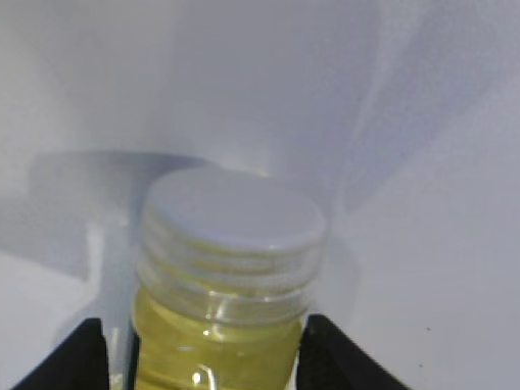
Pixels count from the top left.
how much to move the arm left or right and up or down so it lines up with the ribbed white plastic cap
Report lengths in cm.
right 0.9 cm, up 1.2 cm
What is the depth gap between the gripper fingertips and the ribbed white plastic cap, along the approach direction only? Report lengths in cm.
~2.6 cm
